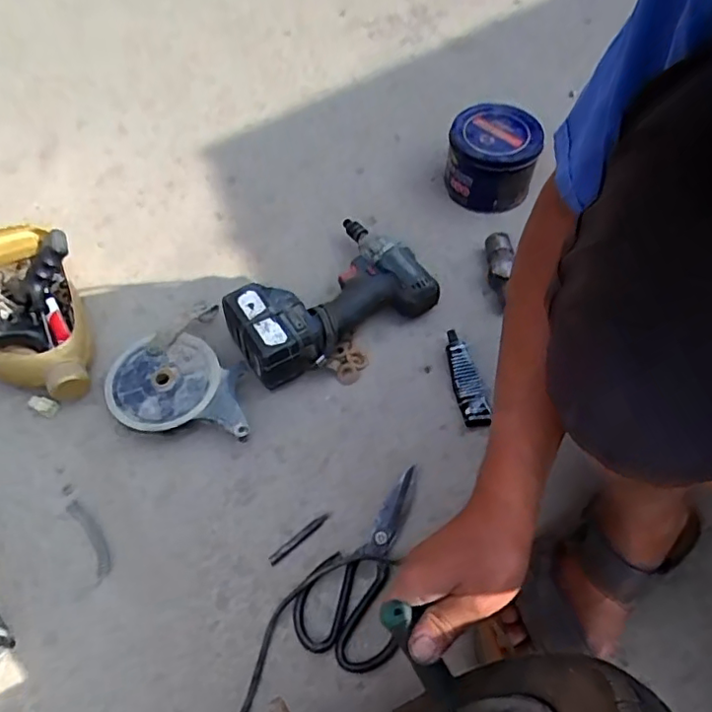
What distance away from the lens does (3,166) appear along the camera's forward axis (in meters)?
0.75

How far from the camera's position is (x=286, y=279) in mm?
739

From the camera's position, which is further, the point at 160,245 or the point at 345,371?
the point at 160,245

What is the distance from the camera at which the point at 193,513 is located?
59.2 cm

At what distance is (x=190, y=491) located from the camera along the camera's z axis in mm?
601

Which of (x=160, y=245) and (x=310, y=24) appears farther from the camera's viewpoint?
(x=310, y=24)

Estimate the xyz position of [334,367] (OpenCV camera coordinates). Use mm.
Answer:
(-24, 13, 658)

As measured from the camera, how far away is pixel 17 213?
756mm

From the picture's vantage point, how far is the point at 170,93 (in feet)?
2.55

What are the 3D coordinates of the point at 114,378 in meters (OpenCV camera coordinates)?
(-0.261, 0.024, 0.626)

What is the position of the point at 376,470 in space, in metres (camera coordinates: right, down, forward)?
(0.021, 0.121, 0.609)

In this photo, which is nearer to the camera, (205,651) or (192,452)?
(205,651)

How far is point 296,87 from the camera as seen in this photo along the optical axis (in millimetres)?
844

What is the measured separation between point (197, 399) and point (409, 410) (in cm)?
23.1

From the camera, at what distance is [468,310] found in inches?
28.03

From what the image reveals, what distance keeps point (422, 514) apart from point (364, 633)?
4.90 inches

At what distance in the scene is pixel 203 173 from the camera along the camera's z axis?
30.51 inches

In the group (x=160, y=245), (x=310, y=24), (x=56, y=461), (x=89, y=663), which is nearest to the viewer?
(x=89, y=663)

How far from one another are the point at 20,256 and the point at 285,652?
0.54 metres

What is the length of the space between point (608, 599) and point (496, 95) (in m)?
0.72

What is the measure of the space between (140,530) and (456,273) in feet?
1.54

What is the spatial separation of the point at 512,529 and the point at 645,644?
0.799 feet

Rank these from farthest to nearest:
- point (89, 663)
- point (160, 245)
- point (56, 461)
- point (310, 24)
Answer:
point (310, 24) > point (160, 245) > point (56, 461) > point (89, 663)
